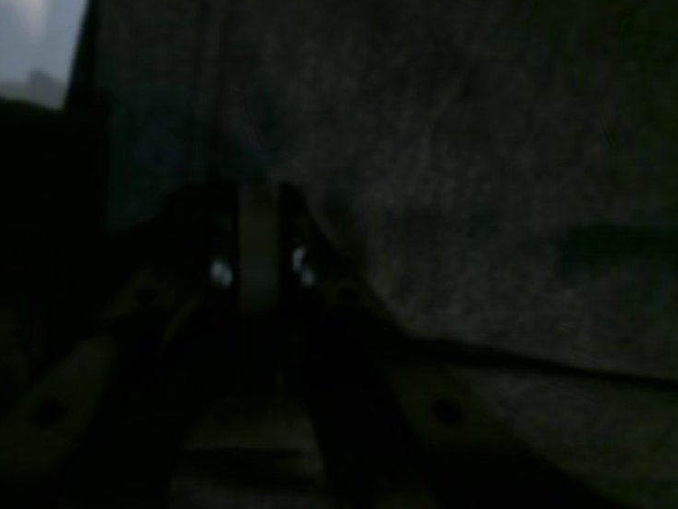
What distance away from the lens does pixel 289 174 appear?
0.399 feet

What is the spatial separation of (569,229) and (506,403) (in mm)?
50

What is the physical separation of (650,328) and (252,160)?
4.61 inches

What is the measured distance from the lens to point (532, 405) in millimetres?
153

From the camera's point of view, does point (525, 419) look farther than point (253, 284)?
Yes

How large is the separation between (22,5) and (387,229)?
3.97 inches

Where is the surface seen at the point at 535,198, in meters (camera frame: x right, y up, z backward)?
(0.049, 0.015, -0.139)

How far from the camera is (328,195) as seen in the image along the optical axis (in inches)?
4.93

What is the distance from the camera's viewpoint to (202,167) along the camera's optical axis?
0.12 metres

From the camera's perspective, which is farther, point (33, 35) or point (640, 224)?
point (640, 224)

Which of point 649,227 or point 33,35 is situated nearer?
point 33,35

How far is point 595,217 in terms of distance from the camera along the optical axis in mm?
144

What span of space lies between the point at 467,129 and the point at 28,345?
0.12m

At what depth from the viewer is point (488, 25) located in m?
0.12

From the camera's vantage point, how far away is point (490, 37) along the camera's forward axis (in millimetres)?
126

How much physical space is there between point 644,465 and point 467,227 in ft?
0.30

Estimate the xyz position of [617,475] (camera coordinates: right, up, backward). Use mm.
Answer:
(80, -65, -163)

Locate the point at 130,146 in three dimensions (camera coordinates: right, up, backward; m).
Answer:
(-0.049, 0.026, -0.113)

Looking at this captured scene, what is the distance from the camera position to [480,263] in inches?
5.51

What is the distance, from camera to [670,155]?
0.14 m

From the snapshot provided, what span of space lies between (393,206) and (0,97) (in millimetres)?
98
